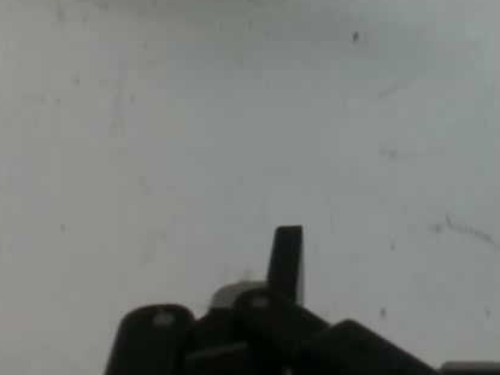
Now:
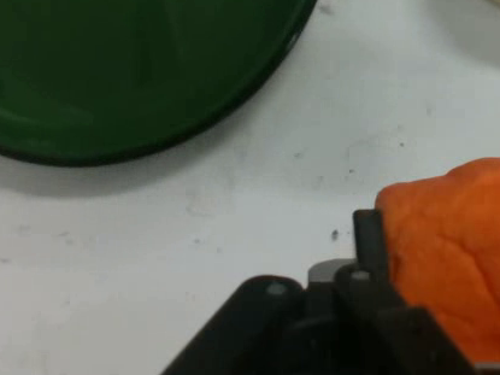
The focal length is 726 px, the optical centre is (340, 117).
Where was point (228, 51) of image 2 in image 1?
out of view
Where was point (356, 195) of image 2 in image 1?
[376, 10]
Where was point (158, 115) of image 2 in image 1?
out of view
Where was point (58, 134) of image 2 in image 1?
out of view
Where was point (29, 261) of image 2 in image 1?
[121, 8]
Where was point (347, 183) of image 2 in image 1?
[371, 0]
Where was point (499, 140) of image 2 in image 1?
out of view
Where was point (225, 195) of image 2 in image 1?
out of view
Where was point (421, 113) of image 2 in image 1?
out of view
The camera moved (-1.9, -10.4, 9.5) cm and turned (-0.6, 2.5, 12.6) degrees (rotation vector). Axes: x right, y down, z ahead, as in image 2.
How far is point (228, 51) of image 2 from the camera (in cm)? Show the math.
In image 1: out of view, so can't triangulate
Estimated depth: about 33.6 cm
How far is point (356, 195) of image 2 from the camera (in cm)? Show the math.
In image 1: (376, 10)
Lens distortion: small
With the camera's turn undone = (376, 10) rotated by (0.6, -2.5, -12.6) degrees = (320, 1)
Parallax in y = 1 - 195 = -194 px
Pixels from centre = 1 - 117 = -116 px
Depth = (focal length * move down - pixels from centre * move ahead) / parallax = (726 * (-10.4) - (-116) * 9.5) / (-194) = (-7550.4 - (-1102)) / (-194) = -6448.4 / (-194) = 33.2 cm
